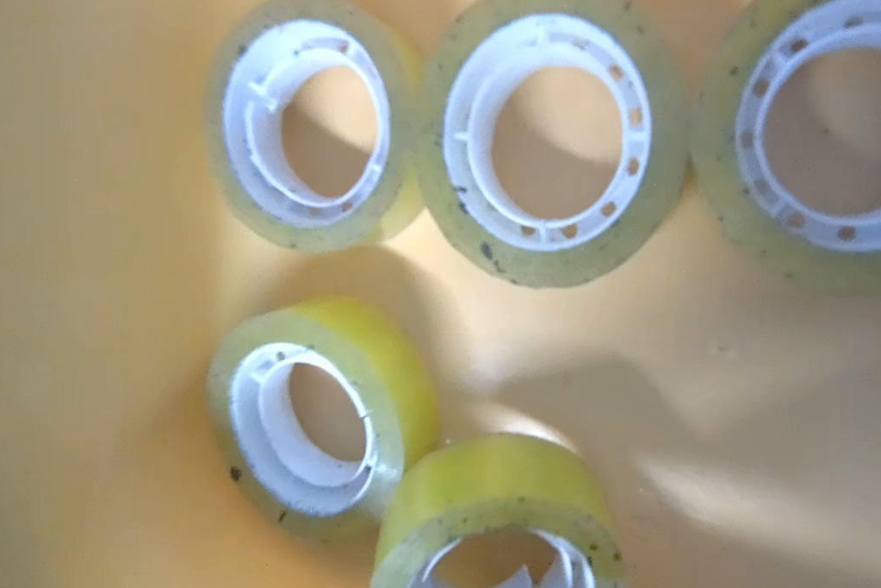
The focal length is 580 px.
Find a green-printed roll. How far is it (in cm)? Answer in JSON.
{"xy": [553, 19], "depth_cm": 8.8}
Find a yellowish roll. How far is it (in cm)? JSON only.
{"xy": [501, 483], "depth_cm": 9.3}
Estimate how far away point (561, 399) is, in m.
0.119
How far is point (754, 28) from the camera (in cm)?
8.3
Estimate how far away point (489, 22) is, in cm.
9.0
